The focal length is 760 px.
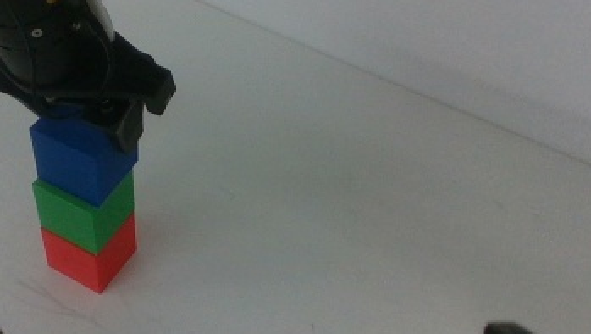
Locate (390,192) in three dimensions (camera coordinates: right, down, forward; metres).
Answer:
(0.081, 0.022, 0.678)

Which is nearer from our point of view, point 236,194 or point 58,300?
point 58,300

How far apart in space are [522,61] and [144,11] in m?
0.37

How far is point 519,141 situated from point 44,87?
479mm

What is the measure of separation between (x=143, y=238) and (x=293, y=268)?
124mm

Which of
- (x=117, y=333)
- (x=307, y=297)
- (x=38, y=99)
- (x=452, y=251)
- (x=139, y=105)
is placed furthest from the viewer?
(x=452, y=251)

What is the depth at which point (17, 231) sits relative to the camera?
597 mm

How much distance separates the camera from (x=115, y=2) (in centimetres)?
79.2

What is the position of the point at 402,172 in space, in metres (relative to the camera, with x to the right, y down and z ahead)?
(0.093, 0.005, 0.694)

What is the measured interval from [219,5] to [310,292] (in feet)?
1.15

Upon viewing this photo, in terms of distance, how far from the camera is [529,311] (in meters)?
0.62

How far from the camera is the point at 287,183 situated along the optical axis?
66.7 centimetres

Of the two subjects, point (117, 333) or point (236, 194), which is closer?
point (117, 333)

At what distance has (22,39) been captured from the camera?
349 millimetres

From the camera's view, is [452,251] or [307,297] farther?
[452,251]

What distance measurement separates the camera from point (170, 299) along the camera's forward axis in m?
0.58

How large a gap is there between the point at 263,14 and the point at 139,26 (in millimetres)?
128

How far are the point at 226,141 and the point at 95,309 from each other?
0.657 feet

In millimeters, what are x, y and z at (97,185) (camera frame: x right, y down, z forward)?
(-127, 12, 483)

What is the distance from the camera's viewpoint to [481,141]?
28.76 inches

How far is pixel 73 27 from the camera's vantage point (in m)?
0.36

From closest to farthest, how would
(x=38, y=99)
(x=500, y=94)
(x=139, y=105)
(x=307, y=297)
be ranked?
(x=38, y=99), (x=139, y=105), (x=307, y=297), (x=500, y=94)

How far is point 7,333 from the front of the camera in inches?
21.33
